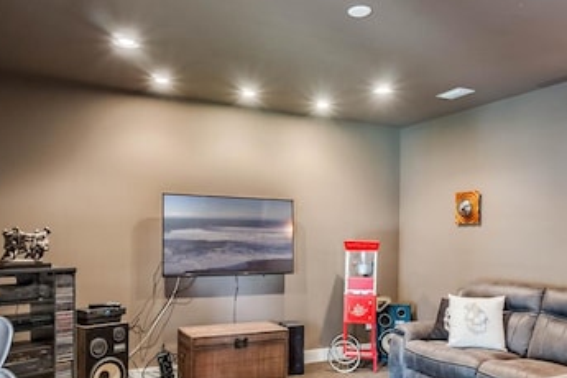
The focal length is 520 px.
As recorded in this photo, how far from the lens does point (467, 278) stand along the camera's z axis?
5.38 meters

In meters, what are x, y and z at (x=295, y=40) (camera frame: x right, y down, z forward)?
(0.09, -1.03, 3.75)

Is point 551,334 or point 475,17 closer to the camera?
point 475,17

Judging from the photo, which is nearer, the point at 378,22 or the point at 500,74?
the point at 378,22

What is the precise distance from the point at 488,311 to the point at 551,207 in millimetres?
1144

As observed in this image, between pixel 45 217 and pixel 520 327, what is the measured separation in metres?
4.25

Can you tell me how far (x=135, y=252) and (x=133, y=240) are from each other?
111mm

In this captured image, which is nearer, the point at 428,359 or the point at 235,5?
the point at 235,5

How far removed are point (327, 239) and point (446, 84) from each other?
2.22m

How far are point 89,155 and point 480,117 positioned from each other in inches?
154

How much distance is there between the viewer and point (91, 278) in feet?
16.0

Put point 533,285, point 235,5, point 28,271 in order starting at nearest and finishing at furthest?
point 235,5 < point 28,271 < point 533,285

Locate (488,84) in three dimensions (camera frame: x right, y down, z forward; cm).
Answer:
(186, -94, 469)

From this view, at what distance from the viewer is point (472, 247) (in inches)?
211

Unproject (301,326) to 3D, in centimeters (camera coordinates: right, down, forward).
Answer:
(19, 143, 533)

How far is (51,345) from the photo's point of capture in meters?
3.95

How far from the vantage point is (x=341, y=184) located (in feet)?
20.1

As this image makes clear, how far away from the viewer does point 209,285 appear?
17.5 ft

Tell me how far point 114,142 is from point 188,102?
833 mm

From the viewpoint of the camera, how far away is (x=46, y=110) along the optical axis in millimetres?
4839

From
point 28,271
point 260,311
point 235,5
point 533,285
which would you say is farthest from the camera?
point 260,311

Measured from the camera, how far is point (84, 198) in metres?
4.92

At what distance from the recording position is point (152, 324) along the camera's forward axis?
16.6ft
